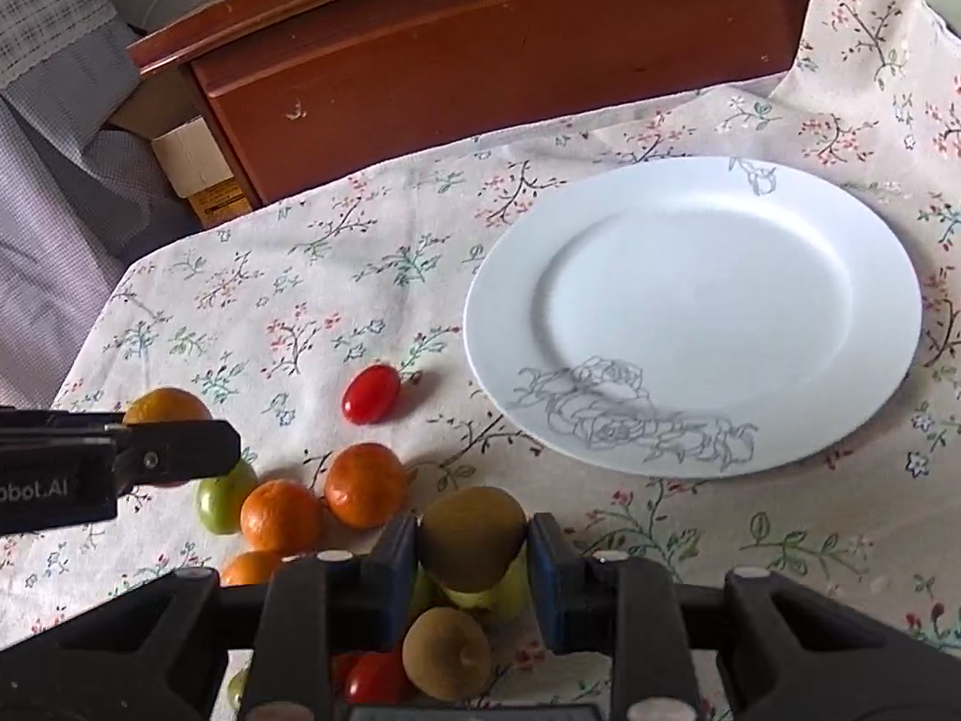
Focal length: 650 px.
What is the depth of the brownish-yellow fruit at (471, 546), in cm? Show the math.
True span ≈ 2.3 cm
Opposite edges: (471, 489), (471, 592)
Apparent span = 592 - 489 = 103 px
Distance from the camera = focal length * true span / apparent span = 650 * 2.3 / 103 = 14.5 cm
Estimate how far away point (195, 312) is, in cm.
41.2
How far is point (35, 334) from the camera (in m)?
0.593
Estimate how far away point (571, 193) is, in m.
0.346
